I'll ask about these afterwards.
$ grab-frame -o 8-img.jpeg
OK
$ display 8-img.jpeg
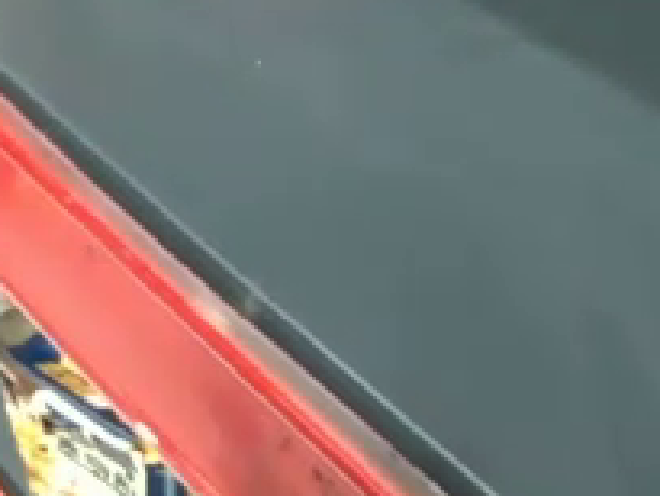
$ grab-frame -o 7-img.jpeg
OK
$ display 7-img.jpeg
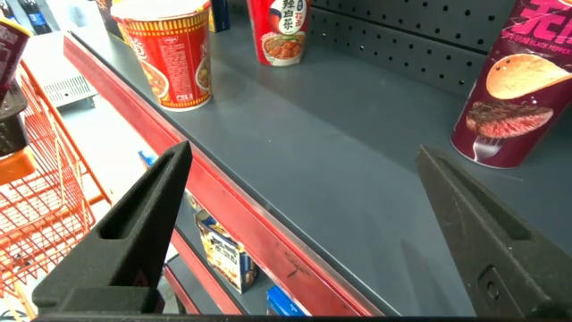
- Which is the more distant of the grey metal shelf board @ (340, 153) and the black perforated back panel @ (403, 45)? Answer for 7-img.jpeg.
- The black perforated back panel
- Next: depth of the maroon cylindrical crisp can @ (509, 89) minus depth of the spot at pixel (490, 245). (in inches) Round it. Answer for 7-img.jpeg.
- Around 7 inches
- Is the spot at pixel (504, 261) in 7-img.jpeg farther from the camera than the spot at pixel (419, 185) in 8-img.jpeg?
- No
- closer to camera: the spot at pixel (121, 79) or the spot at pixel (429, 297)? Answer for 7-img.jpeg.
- The spot at pixel (429, 297)
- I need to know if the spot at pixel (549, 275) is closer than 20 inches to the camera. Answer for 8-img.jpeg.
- Yes
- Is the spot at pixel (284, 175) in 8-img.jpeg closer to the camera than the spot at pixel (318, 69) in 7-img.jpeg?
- Yes
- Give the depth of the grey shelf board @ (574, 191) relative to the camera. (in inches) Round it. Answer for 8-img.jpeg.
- Around 11 inches
